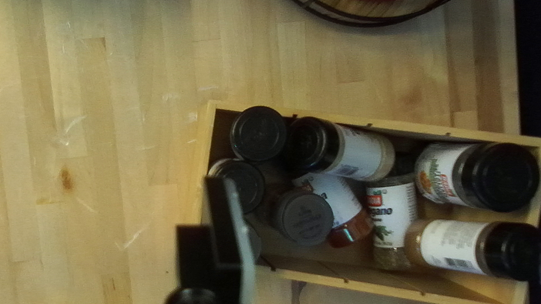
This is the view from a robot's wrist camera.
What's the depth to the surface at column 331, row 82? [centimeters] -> Approximately 60.7 centimeters.
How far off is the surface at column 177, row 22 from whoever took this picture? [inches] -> Roughly 22.4 inches.
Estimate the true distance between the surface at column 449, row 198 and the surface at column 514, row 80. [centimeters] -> roughly 18.2 centimeters
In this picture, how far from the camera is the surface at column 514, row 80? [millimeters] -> Maybe 651 millimeters.
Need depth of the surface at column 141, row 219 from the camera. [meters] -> I'd say 0.563 meters.
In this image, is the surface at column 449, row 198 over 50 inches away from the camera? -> Nope.
